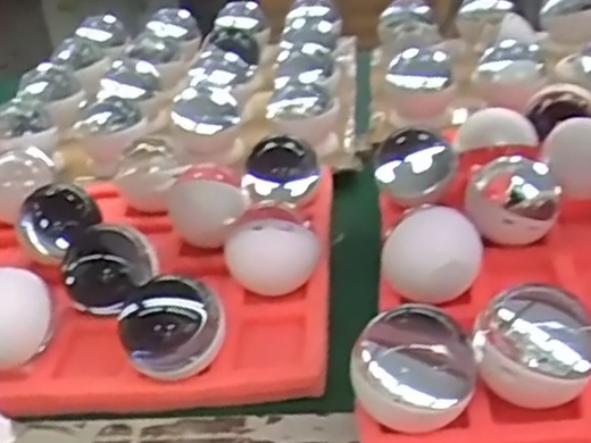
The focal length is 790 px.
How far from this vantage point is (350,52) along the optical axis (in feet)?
3.47

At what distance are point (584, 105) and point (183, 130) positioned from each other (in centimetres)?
42.2

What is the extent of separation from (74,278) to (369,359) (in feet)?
0.92

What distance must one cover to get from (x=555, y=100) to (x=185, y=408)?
48.0cm

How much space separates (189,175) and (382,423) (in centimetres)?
34.0

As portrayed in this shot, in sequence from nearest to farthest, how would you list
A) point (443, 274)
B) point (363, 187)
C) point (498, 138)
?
point (443, 274), point (498, 138), point (363, 187)

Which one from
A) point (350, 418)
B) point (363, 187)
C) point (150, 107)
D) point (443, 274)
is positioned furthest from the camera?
point (150, 107)

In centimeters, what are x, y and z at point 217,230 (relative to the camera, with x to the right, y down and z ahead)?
(-7.1, 0.8, 72.0)

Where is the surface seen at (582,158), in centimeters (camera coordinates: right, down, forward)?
(26.3, -5.8, 71.4)

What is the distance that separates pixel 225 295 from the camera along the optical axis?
66.9cm

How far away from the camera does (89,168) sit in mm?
919

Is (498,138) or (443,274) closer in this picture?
(443,274)

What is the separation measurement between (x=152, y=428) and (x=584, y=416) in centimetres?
28.8

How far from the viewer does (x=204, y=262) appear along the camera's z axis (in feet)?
2.28

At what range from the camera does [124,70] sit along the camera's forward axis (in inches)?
38.33

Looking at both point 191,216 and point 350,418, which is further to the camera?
point 191,216

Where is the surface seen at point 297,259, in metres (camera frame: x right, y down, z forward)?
(0.001, 0.031, 0.645)

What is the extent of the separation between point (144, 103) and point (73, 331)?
46.7 cm

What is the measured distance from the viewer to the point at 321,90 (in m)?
0.87

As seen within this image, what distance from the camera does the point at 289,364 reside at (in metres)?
0.58

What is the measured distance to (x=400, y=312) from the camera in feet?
1.65

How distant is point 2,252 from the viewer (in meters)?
0.79

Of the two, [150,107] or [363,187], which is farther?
[150,107]
